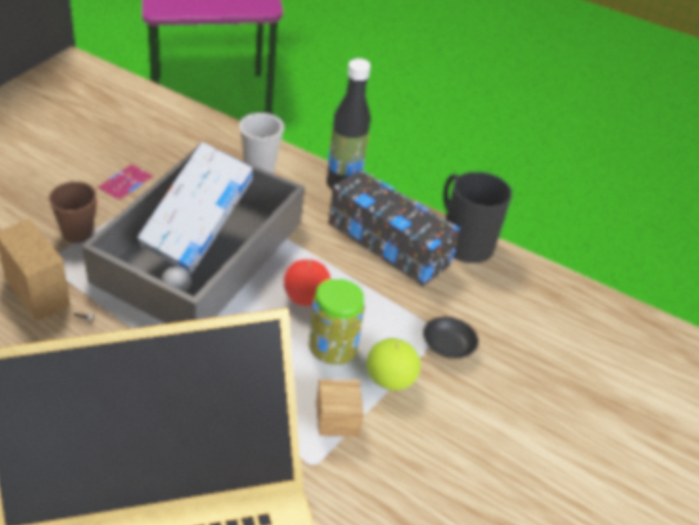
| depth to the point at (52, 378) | 89.6 centimetres |
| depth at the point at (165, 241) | 119.7 centimetres |
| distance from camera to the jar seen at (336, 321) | 110.2 centimetres |
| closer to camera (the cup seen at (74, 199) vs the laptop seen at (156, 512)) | the laptop |
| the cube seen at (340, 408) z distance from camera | 105.5 centimetres |
